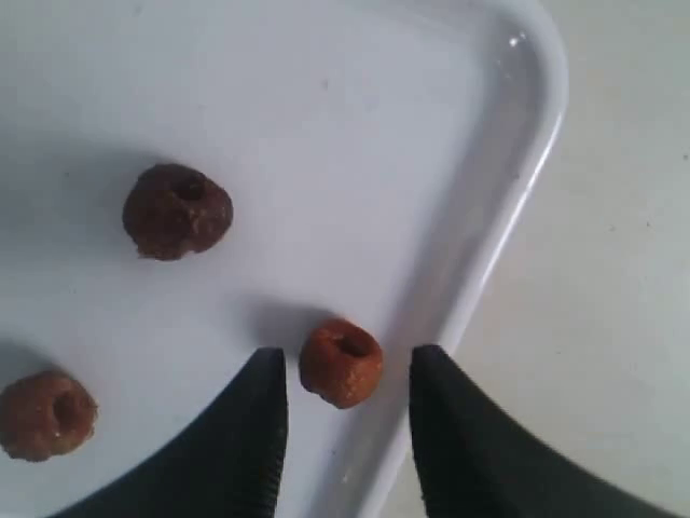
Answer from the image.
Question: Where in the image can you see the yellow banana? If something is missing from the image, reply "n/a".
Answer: n/a

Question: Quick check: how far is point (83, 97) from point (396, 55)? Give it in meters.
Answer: 0.087 m

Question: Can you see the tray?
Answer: Yes

